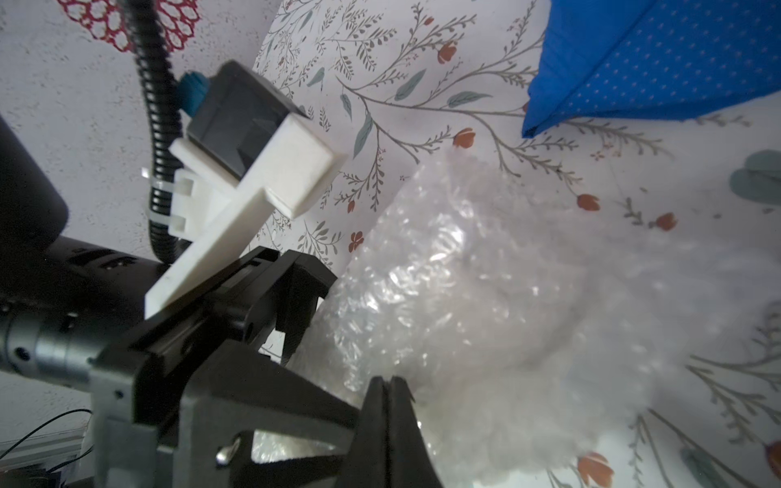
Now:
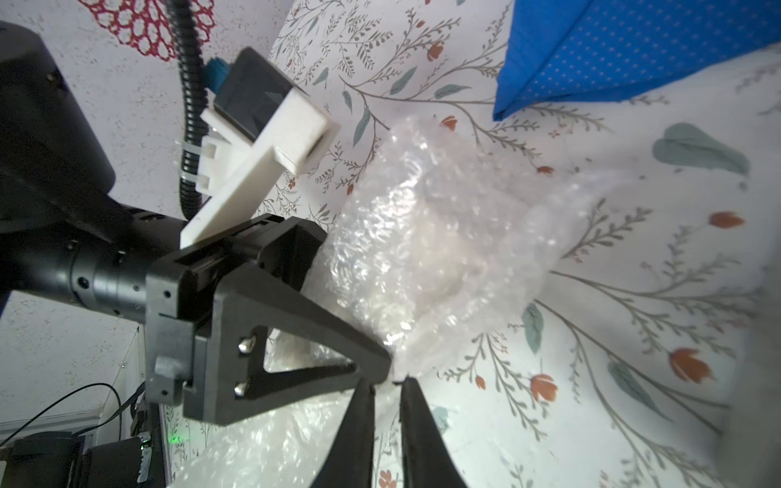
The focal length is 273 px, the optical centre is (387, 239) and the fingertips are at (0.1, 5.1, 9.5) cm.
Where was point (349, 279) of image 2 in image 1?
[359, 358]
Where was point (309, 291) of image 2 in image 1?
[308, 365]
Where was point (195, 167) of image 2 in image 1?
[167, 207]
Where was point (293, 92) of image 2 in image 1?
[289, 119]
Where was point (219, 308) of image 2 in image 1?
[189, 416]
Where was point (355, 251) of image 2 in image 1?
[366, 329]
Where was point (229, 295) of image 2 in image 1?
[201, 399]
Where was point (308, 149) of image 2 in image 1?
[308, 191]
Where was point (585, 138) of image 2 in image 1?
[639, 164]
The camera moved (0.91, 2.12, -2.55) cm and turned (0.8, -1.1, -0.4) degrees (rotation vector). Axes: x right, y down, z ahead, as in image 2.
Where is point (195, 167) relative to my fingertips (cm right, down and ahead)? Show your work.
Same point in image 1: (167, 207)
Lens distortion: small, but non-square pixels can throw off triangulation
Depth by eye ≈ 13.9 cm
Right of the camera ≈ -9.8 cm
Down from the camera ≈ -3.4 cm
Offset = (right, down, depth) - fingertips = (-9.8, -3.4, 13.9) - (0.1, 5.1, 9.5) = (-9.9, -8.5, 4.4) cm
Would closing now pinch that exact spot? no
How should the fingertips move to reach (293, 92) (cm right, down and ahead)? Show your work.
Same point in image 1: (289, 119)
Lens distortion: small, but non-square pixels can throw off triangulation
Depth by eye ≈ 11.9 cm
Right of the camera ≈ -4.1 cm
Down from the camera ≈ -6.0 cm
Offset = (right, down, depth) - fingertips = (-4.1, -6.0, 11.9) - (0.1, 5.1, 9.5) = (-4.2, -11.1, 2.4) cm
Would closing now pinch that exact spot? no
